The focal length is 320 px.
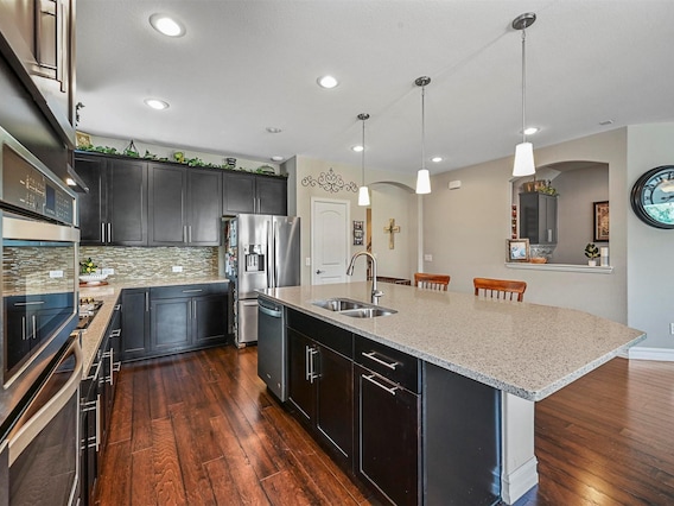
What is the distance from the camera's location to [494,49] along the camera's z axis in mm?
2219

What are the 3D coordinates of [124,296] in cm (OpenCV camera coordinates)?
(-235, 48, 351)

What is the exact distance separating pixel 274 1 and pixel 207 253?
139 inches

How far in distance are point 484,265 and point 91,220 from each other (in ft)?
17.6

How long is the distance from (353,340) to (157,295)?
296 centimetres

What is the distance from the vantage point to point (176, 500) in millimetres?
1640

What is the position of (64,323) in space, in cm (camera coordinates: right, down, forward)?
(-86, 22, 100)

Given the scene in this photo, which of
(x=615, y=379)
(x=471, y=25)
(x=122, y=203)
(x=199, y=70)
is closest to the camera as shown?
(x=471, y=25)

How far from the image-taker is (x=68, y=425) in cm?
94

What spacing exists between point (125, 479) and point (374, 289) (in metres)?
1.91

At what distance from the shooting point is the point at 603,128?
3751 mm

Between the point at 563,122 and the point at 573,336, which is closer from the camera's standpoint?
the point at 573,336

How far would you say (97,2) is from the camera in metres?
1.75

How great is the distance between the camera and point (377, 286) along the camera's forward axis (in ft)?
10.3

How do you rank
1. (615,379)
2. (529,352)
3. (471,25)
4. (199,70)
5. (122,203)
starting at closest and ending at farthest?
1. (529,352)
2. (471,25)
3. (199,70)
4. (615,379)
5. (122,203)

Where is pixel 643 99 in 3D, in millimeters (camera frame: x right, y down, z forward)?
(2831, -1419, 3000)

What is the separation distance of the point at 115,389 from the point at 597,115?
545cm

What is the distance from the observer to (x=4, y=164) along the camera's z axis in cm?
51

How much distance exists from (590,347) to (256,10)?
234cm

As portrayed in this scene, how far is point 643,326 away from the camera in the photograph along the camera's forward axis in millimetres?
3693

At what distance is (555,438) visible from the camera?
85.5 inches

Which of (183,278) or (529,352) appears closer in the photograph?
(529,352)

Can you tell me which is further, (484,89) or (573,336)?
(484,89)
